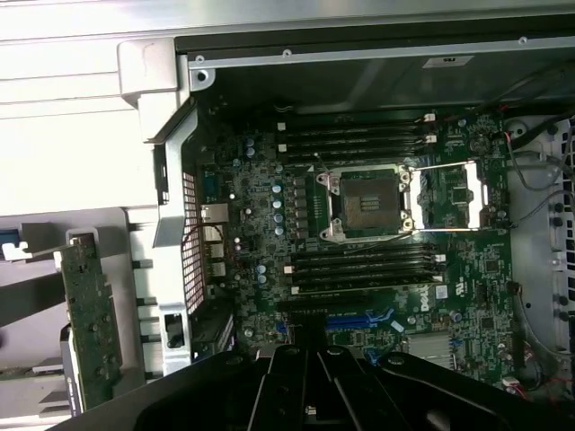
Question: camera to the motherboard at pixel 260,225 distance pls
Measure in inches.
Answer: 13.8 in

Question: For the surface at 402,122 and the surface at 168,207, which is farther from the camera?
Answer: The surface at 402,122

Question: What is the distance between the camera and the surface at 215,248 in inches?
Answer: 13.2 in

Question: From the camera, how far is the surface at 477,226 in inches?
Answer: 12.0 in

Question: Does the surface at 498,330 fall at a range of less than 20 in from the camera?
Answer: Yes

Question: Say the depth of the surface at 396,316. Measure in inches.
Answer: 14.0 in

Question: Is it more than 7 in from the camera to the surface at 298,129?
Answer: Yes

